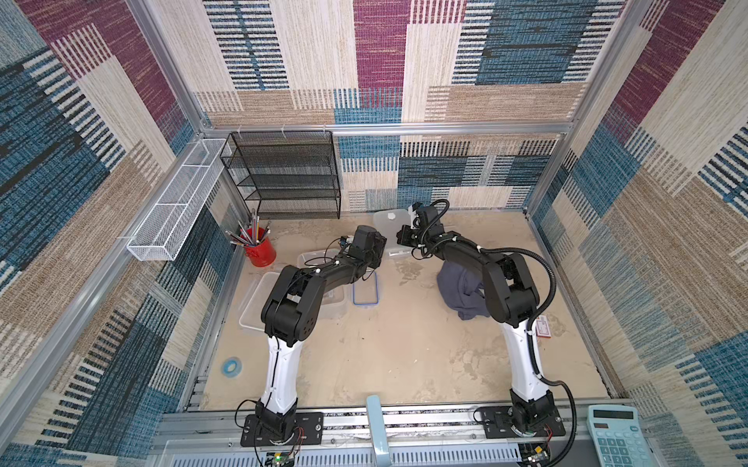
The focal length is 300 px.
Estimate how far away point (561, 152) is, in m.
1.017
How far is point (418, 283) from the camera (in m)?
1.021
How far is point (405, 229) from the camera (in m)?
0.942
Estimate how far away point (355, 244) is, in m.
0.815
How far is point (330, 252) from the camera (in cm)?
98.1
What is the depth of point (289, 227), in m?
1.195
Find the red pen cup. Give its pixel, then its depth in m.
(261, 250), 1.012 m
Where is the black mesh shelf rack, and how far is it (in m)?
(286, 171), 1.104 m
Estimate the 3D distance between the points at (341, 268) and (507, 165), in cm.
77.5
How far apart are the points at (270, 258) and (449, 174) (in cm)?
74.0
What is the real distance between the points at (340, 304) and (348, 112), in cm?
59.7
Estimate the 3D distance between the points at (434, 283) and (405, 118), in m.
0.552
